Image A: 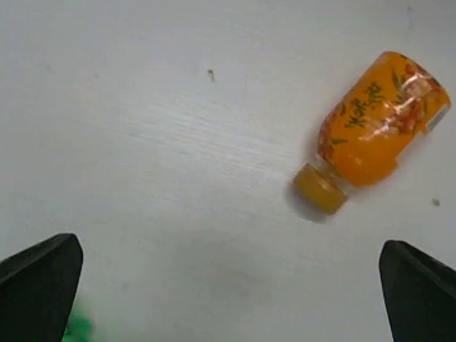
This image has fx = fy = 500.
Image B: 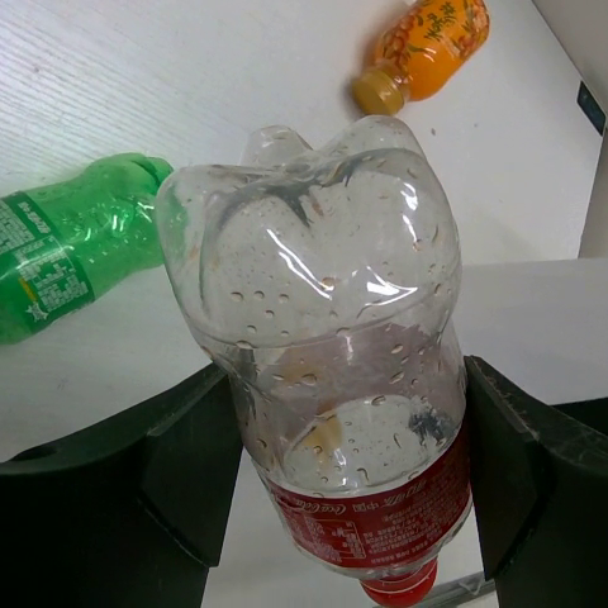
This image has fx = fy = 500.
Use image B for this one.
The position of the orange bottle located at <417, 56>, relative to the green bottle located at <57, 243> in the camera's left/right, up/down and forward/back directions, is 17.4 cm right, 17.1 cm up and 17.4 cm forward.
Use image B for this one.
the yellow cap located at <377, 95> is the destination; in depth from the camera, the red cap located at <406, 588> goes farther
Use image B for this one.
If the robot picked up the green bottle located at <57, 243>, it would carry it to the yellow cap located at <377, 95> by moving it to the right in the frame.
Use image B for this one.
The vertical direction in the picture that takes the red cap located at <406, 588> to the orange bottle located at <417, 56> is up.
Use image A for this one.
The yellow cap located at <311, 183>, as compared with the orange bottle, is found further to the left in the image.
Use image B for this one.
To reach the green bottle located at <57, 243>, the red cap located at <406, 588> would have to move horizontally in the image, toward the left.
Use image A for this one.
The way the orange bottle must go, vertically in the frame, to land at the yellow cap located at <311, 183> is down.
